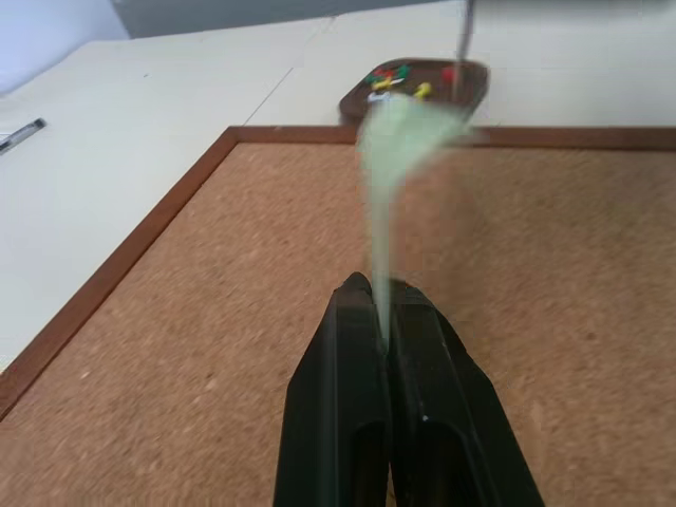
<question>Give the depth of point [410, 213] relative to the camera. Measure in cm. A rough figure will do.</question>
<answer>approximately 20 cm</answer>
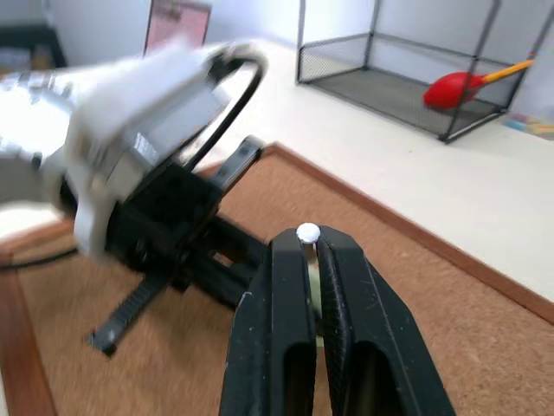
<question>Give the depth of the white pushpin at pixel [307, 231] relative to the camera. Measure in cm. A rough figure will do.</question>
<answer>approximately 9 cm</answer>
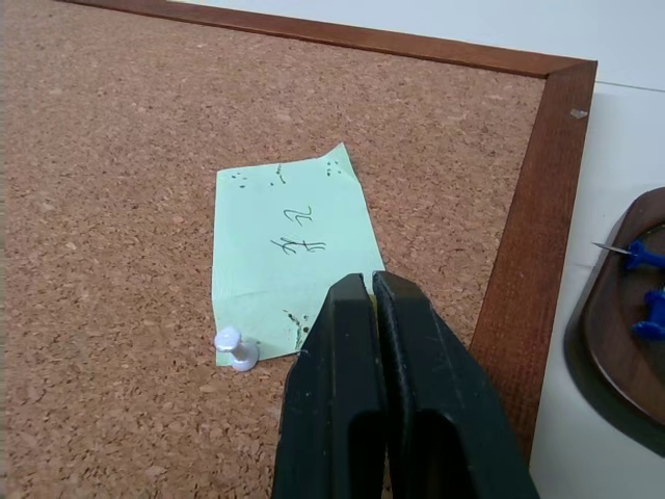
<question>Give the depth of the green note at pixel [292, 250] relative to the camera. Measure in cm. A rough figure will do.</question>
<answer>approximately 13 cm</answer>
